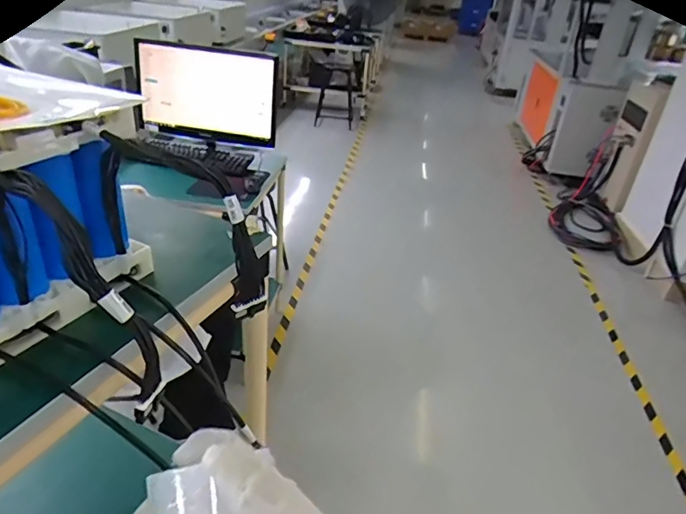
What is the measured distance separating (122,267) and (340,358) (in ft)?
6.030

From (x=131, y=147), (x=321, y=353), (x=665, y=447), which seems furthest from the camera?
(x=321, y=353)

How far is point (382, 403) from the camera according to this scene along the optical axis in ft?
7.204

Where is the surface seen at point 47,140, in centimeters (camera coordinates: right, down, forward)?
(-20.9, -8.3, 36.0)

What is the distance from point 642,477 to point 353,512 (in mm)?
1109

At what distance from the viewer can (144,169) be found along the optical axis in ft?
5.782

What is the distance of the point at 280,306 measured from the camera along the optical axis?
2.107 meters

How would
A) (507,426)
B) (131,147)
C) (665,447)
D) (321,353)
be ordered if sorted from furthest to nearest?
(321,353)
(507,426)
(665,447)
(131,147)

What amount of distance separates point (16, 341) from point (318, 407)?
1878mm

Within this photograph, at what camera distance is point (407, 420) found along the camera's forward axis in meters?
2.175

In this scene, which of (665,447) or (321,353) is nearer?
(665,447)

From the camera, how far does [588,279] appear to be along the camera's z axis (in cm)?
255.2

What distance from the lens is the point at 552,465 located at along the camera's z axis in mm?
1847

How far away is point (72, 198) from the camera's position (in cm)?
40.6

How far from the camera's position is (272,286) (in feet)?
6.731

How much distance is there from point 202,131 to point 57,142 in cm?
135.5

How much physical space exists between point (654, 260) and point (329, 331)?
1678mm

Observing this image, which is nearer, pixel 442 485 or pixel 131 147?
pixel 131 147

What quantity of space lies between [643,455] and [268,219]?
1724 millimetres

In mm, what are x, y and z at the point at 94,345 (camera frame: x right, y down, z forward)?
(-192, 68, 393)

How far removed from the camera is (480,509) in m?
2.025

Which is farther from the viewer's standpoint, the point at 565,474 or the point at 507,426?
the point at 507,426

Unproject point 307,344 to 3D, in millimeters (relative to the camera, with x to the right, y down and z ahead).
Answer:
(-151, 371, 2170)
